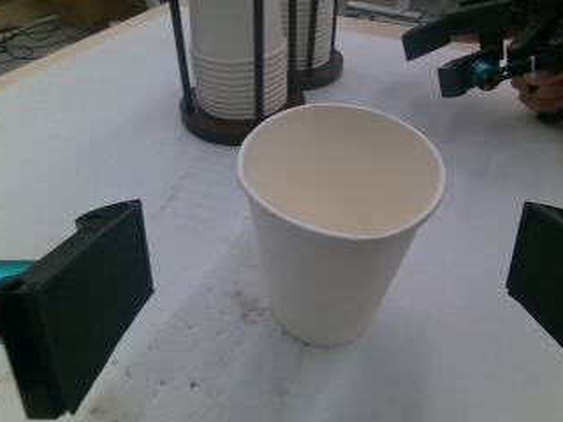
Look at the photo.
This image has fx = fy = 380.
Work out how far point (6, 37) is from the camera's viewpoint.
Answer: 1.912m
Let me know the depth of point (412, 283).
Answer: 0.203m
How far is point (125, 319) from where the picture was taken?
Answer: 0.086m
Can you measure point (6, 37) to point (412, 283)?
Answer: 2.408m
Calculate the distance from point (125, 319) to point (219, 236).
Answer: 0.143m
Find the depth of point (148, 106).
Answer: 0.340m
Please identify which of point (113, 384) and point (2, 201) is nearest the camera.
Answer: point (113, 384)
